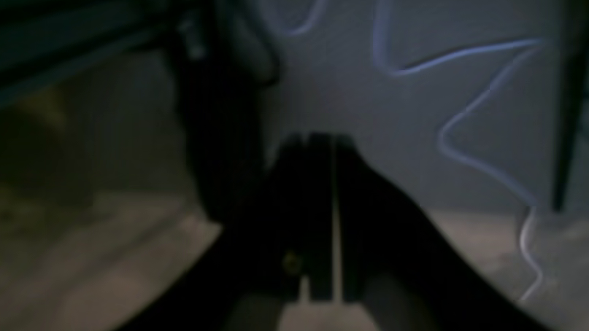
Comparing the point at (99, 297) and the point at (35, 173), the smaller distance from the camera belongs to the point at (35, 173).
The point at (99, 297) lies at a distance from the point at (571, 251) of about 100 centimeters.
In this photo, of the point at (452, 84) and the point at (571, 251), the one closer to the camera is the point at (452, 84).
